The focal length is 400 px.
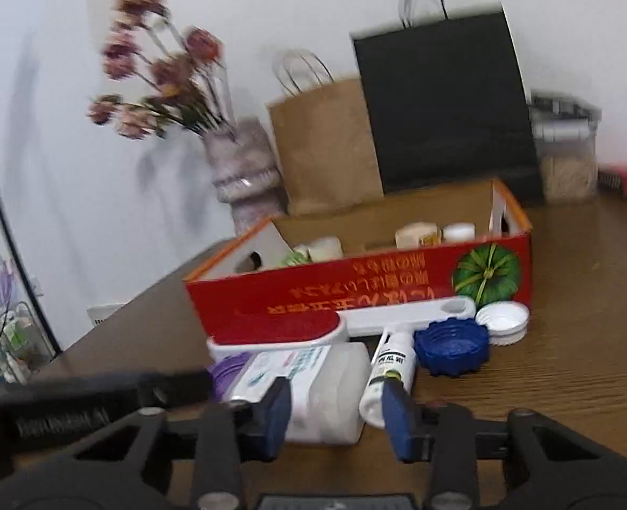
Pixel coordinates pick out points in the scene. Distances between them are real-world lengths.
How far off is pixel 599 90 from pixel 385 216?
0.48 meters

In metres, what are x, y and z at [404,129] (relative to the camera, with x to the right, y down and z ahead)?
(0.141, -0.203, 0.603)

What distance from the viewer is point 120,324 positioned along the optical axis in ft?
1.83

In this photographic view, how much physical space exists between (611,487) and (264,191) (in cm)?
74.5

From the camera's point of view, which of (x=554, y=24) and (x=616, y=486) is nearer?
(x=616, y=486)

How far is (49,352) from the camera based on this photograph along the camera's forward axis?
1628 millimetres

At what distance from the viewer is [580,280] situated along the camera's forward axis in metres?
0.32

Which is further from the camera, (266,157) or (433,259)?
(266,157)

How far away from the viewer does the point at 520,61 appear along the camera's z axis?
57.5 cm

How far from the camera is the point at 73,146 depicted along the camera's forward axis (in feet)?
3.46

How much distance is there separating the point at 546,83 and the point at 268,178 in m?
0.55

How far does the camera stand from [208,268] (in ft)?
1.42

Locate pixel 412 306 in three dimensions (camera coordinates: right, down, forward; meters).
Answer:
(0.081, 0.042, 0.317)

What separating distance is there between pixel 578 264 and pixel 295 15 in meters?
0.67

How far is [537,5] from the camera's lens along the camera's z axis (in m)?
0.52

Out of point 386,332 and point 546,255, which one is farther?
point 546,255

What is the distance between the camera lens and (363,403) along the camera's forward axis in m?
0.22
